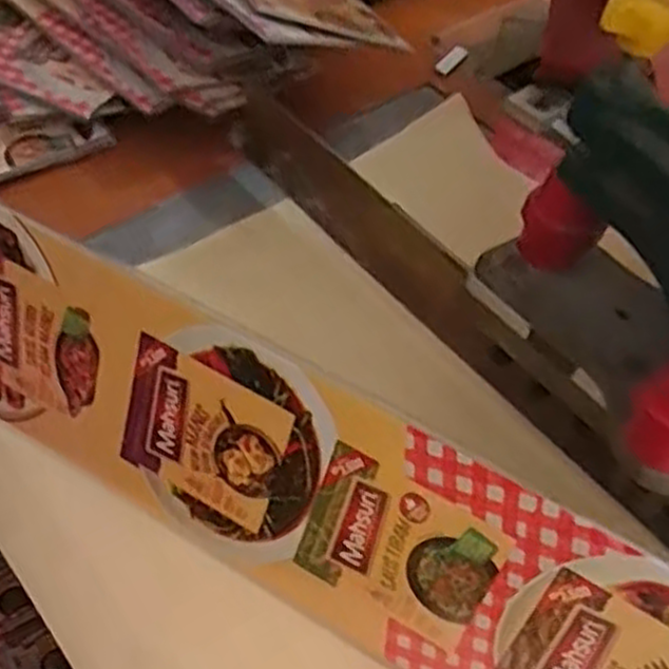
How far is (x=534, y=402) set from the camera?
17.08 inches

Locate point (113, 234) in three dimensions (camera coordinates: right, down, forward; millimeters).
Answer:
(-158, -69, 592)

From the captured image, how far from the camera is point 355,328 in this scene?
2.246 feet

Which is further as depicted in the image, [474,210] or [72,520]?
[474,210]

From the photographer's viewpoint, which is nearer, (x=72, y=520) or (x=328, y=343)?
(x=72, y=520)

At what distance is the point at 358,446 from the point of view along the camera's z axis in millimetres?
355

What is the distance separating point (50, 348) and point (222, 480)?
4.60 inches

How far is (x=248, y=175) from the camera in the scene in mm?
624

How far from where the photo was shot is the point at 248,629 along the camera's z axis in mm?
399

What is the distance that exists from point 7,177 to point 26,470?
0.800 ft

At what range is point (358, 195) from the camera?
530mm

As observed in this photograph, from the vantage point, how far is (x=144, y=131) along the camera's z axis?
0.635m

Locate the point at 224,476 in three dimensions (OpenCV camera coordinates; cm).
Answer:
(-5.4, 7.0, 39.4)

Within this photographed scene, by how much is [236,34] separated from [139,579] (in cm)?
42.1

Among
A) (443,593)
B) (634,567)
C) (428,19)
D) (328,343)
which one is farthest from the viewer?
(428,19)

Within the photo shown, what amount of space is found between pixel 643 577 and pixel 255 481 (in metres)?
0.176

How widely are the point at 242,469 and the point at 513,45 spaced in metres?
0.481

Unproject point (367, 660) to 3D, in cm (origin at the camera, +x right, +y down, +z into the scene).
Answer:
(1.6, 16.0, 38.4)

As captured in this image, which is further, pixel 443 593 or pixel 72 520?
pixel 72 520

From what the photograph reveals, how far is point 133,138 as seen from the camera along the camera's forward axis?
63.7 cm

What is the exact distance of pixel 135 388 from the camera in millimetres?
404

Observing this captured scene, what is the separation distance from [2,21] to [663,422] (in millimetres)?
580

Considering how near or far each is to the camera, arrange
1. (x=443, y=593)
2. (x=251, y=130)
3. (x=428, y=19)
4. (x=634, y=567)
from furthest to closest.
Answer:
(x=428, y=19) > (x=251, y=130) > (x=443, y=593) > (x=634, y=567)
